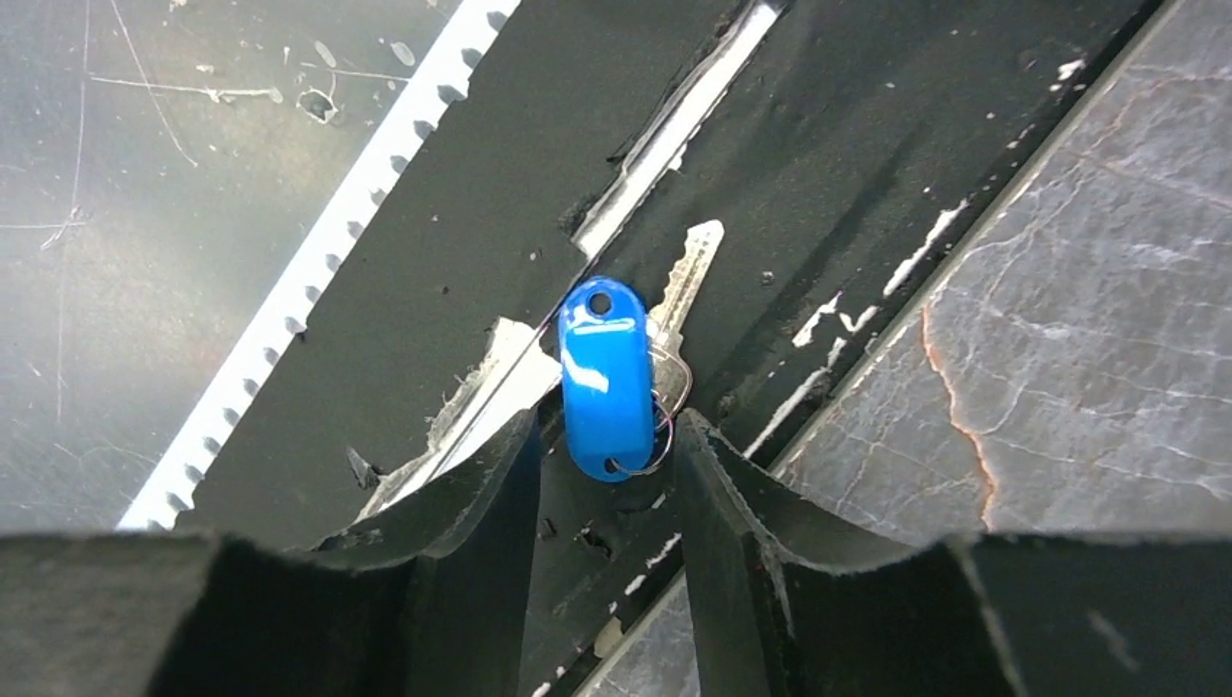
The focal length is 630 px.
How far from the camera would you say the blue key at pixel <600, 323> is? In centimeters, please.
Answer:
14.2 centimeters
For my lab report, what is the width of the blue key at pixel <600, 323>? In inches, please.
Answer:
0.8 inches
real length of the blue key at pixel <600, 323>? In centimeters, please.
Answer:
4.8 centimeters
